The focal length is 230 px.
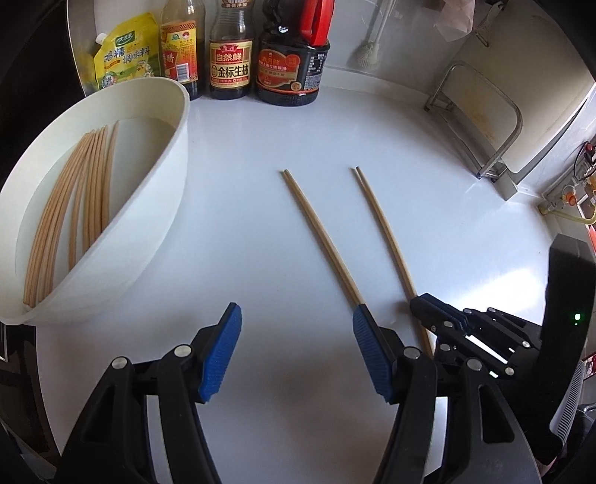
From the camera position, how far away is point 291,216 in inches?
8.09

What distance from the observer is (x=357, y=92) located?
359 mm

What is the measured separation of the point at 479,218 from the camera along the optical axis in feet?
0.871

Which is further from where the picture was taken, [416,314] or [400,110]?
[400,110]

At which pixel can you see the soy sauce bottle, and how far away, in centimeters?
[229, 62], 22.3 centimeters

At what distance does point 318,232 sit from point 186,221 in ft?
0.391

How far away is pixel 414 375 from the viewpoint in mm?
61

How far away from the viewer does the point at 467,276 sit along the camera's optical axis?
0.702ft

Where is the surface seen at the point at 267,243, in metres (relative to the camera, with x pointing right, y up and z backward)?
(-0.025, 0.005, -0.190)

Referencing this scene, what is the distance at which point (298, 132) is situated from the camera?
264 mm

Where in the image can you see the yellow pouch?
(124, 56)

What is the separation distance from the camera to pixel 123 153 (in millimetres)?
181

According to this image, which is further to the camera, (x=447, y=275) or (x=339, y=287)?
(x=447, y=275)

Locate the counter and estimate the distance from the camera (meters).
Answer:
(261,149), 0.239 meters

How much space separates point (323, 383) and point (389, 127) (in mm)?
369

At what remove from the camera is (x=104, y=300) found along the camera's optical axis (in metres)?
0.114

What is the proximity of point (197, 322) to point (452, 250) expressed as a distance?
27.2 cm

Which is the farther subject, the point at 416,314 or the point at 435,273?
the point at 435,273

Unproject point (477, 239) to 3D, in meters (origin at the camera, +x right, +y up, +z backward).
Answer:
(0.248, 0.013, -0.244)

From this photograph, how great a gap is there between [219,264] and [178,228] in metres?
0.053
